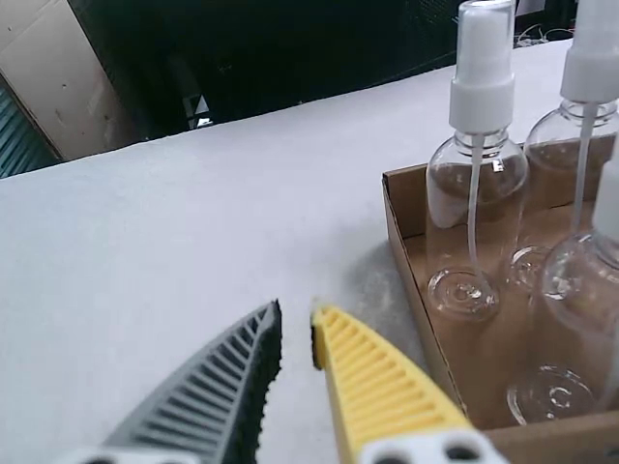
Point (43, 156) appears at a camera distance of 1679 mm.
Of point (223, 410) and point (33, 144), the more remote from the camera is point (33, 144).
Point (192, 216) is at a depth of 434 mm.
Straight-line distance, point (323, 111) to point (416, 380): 483 mm.
